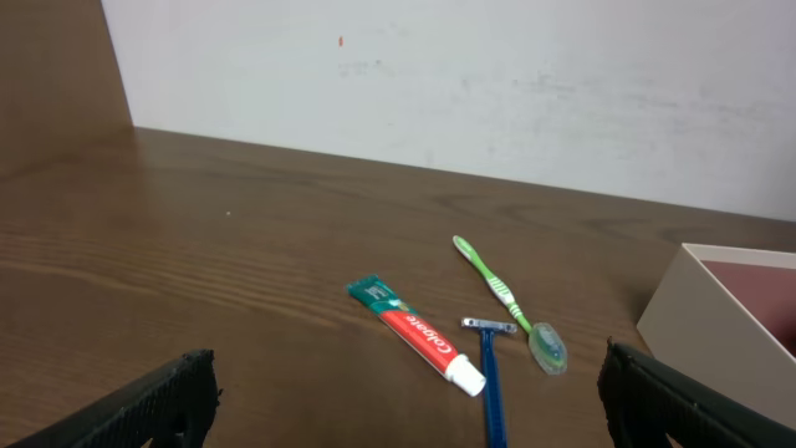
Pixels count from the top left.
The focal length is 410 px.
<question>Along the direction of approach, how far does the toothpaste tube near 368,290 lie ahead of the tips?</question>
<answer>It's 22.2 centimetres.</answer>
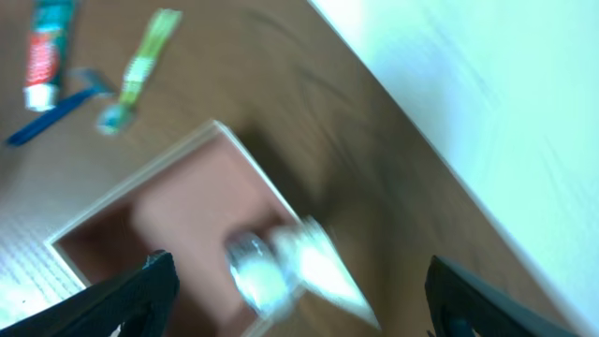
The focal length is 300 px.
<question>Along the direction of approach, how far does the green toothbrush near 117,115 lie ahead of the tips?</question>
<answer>It's 29.4 centimetres.</answer>
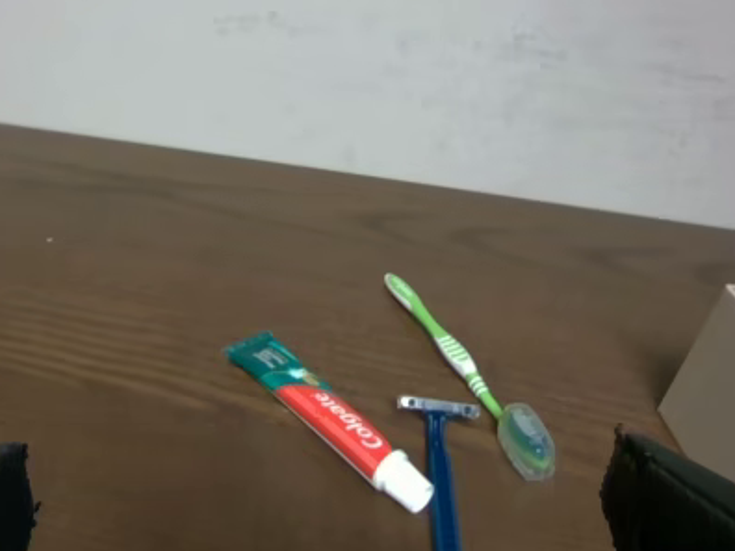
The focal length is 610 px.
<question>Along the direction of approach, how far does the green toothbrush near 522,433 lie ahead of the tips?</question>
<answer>It's 16.7 centimetres.</answer>
